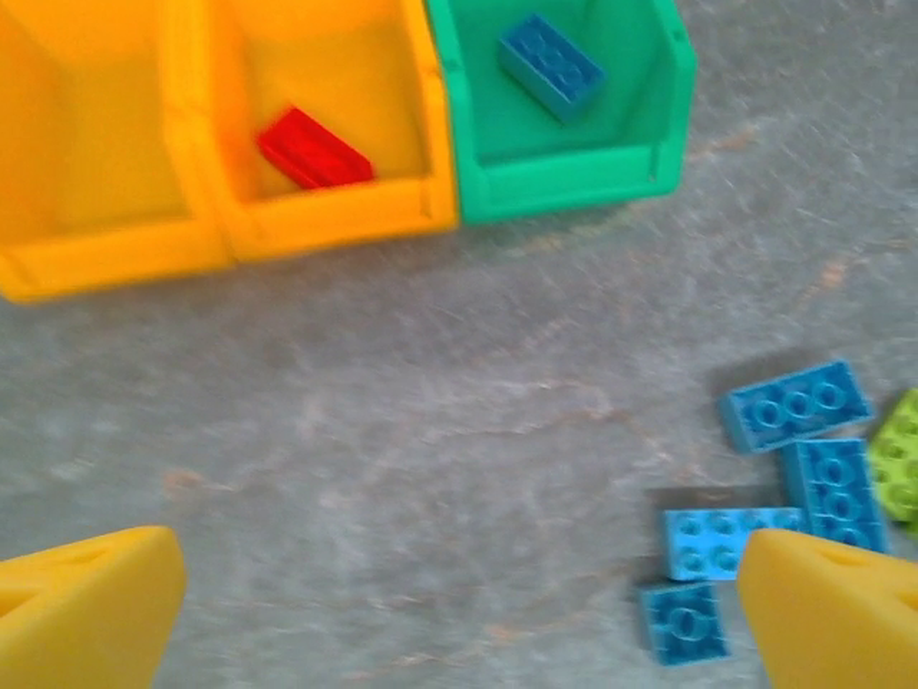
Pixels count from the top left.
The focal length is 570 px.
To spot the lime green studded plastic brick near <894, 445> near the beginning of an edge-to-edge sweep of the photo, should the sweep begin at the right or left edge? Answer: Right.
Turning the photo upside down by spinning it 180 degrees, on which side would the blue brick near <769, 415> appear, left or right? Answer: Left.
